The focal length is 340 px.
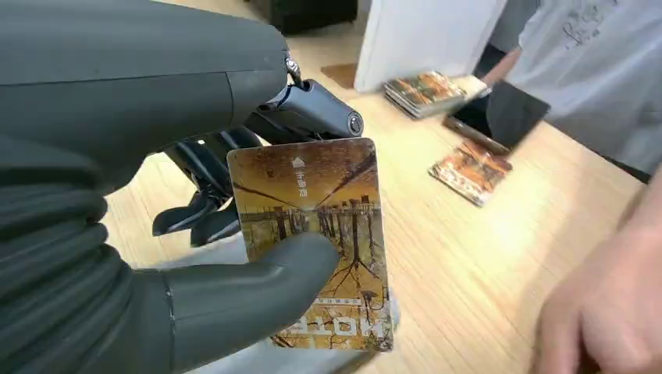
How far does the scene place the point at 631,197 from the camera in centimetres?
32.7

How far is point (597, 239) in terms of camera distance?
26.8cm

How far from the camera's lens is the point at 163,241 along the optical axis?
0.627ft

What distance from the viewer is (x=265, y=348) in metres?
0.155

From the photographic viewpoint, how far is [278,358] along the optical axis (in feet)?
0.500
